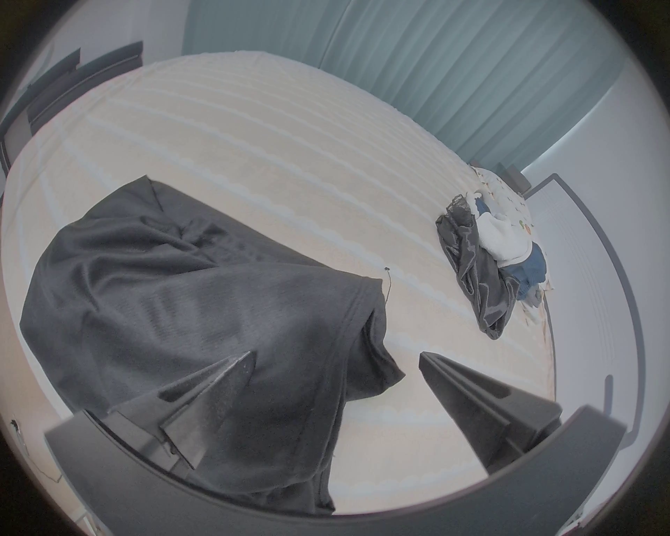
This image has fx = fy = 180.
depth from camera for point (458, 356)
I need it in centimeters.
about 20.1 cm

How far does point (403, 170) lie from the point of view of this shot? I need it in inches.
about 14.0 in

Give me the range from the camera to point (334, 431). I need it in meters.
about 0.116 m

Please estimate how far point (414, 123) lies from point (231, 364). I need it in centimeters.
about 113.9 cm

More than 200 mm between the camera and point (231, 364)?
no

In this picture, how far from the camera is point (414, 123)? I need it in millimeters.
about 739 mm

